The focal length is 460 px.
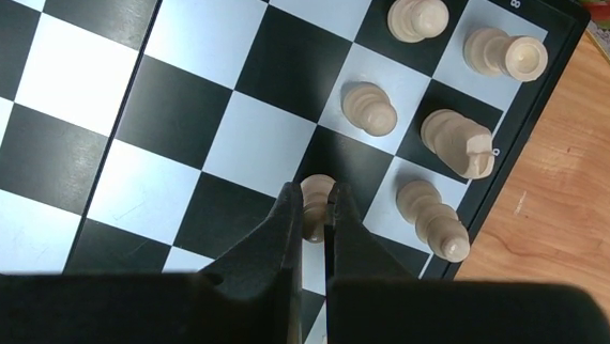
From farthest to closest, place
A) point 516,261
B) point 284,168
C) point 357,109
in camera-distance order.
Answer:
1. point 516,261
2. point 284,168
3. point 357,109

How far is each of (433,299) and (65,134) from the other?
0.158 m

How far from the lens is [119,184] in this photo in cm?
16.8

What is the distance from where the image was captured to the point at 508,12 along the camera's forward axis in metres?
0.155

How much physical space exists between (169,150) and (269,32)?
2.12 inches

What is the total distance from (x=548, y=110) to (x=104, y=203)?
177mm

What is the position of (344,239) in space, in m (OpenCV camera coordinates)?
(0.008, 0.014, 0.097)

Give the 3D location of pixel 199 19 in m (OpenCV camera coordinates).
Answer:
(-0.035, -0.051, 0.151)

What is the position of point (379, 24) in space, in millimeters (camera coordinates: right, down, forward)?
(26, -51, 154)

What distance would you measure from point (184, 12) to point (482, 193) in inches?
5.03

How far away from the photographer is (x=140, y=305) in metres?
0.034

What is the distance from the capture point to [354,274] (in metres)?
0.079

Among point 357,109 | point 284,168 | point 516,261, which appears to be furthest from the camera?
point 516,261

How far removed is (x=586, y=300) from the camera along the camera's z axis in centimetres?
3.2

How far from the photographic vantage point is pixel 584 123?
0.187 metres

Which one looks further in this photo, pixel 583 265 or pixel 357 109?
pixel 583 265

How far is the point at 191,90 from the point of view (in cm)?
15.9

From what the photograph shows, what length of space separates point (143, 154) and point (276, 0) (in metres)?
0.070

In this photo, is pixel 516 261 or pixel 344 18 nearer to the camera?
pixel 344 18

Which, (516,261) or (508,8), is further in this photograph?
(516,261)

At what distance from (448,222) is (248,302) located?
0.110 m

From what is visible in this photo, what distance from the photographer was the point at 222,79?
15.8 centimetres

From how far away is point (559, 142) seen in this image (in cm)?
18.9
